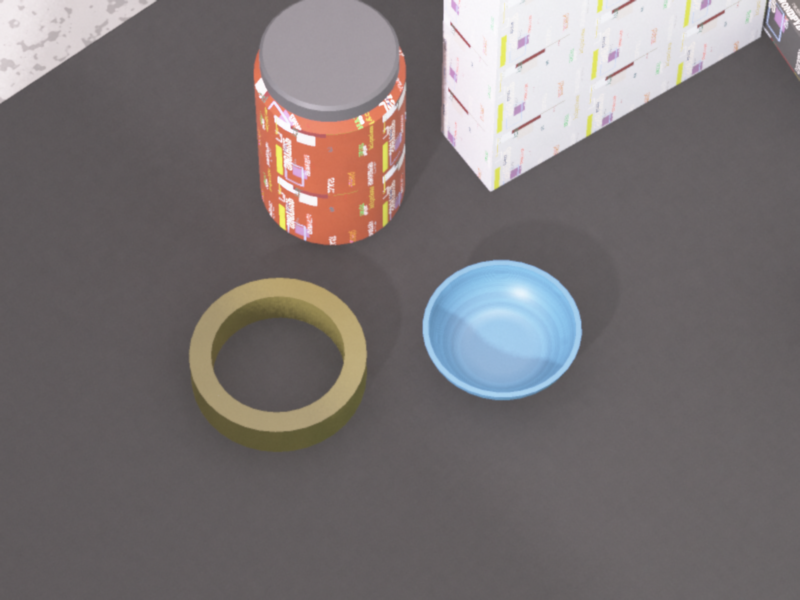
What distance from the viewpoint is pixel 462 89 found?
6.545 feet

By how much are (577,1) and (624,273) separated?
176mm

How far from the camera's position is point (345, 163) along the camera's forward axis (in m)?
1.94

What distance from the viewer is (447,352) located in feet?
6.48

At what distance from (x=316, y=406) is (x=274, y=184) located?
13.8 cm

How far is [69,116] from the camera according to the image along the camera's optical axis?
6.786 ft

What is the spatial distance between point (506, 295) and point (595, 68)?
0.14m

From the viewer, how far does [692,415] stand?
6.446ft

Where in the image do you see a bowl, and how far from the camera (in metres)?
(502, 329), 1.989 metres

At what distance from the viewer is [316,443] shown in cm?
195.4

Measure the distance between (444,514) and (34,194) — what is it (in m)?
0.32

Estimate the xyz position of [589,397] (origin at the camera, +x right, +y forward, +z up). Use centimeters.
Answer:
(10.8, 197.0, -5.6)

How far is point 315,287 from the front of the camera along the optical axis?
1.98m

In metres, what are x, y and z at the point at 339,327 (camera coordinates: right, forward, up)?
(-0.034, 1.966, -0.016)

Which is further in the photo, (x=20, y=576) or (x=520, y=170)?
(x=520, y=170)

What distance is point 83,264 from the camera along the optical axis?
201.5cm
